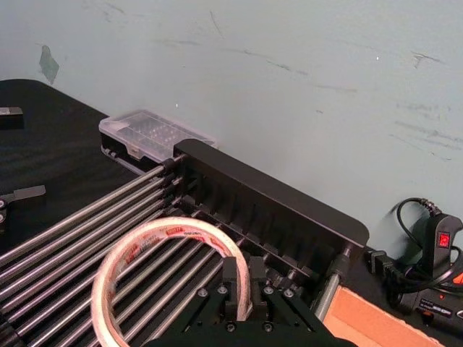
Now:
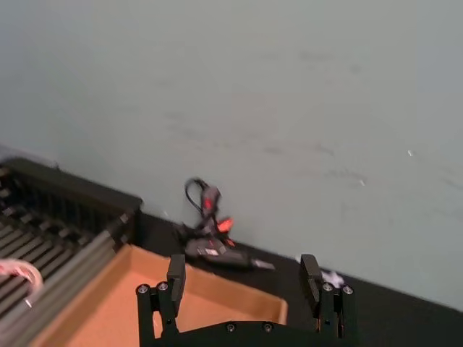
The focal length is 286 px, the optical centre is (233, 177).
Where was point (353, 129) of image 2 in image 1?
out of view
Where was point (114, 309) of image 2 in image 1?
out of view
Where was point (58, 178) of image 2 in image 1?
[249, 177]
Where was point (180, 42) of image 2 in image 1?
out of view
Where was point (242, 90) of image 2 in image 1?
out of view
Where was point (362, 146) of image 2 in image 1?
out of view
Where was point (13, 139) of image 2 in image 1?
[172, 111]
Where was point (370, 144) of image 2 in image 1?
out of view
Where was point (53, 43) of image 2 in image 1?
out of view
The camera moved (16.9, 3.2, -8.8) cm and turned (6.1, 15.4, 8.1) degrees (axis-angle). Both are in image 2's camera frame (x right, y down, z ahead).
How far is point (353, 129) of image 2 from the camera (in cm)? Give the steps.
Same point in image 1: out of view, so can't triangulate
Depth by eye ~ 33.4 cm
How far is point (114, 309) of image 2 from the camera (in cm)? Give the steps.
Same point in image 1: out of view, so can't triangulate
Depth by eye ~ 31.3 cm
